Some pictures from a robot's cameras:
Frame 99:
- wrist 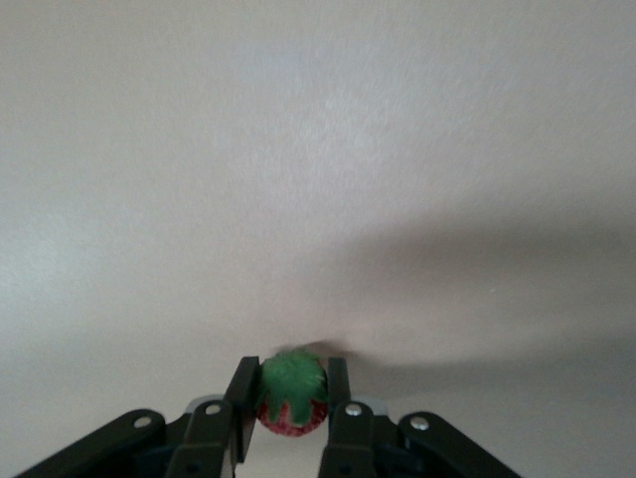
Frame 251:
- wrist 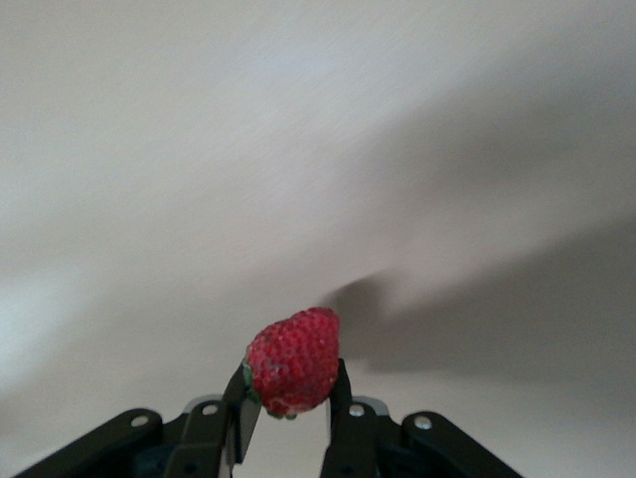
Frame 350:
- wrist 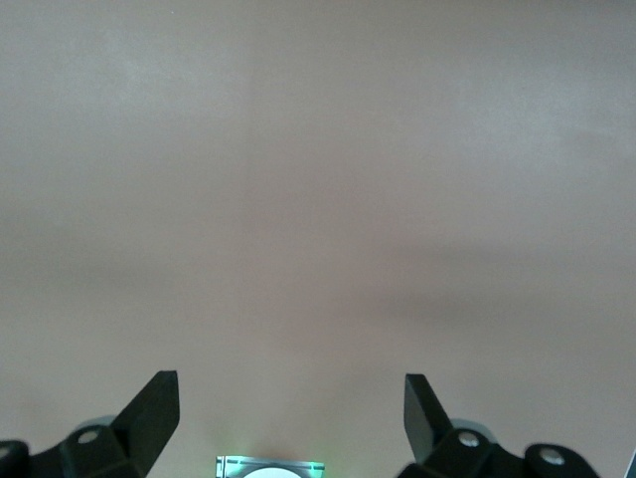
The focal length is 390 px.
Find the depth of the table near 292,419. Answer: 681 millimetres
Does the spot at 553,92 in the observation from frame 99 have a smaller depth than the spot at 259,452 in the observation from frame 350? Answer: Yes
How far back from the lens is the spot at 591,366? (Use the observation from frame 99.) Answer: 144 millimetres
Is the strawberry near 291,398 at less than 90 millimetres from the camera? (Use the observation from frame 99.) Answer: No
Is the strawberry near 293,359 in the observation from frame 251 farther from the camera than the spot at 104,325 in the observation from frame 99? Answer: No
